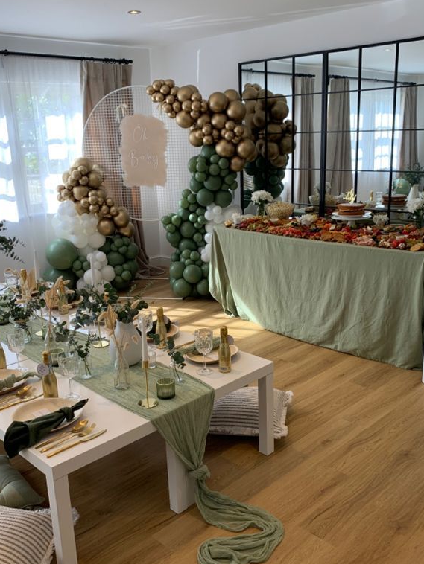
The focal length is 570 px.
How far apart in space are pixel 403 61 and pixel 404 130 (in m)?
0.50

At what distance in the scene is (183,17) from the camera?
4729mm

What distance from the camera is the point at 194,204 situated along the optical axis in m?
5.39

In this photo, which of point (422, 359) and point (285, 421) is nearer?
point (285, 421)

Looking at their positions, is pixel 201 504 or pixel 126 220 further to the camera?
pixel 126 220

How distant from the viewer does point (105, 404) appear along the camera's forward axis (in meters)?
2.29

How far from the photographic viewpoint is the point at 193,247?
549cm

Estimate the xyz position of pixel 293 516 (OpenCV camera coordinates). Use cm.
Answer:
(34, 97, 234)

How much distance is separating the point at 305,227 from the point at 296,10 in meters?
1.70

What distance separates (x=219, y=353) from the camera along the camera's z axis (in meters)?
2.58

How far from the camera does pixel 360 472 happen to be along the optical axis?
8.68ft

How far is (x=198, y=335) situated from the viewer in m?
2.61

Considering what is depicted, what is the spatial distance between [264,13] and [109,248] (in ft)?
8.44

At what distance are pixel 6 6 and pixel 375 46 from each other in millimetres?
2772

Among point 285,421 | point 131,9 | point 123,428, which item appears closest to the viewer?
point 123,428

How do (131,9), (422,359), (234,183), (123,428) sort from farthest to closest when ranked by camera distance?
(234,183), (131,9), (422,359), (123,428)

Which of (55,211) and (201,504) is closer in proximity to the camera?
(201,504)

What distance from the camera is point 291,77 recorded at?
498 centimetres

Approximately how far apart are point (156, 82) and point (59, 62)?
4.10 ft

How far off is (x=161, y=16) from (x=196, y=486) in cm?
382

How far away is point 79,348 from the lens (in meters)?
2.41

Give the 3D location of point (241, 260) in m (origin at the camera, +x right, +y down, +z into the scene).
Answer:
(0.25, -0.18, 4.82)

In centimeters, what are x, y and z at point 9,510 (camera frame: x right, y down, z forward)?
(-77, 87, 214)
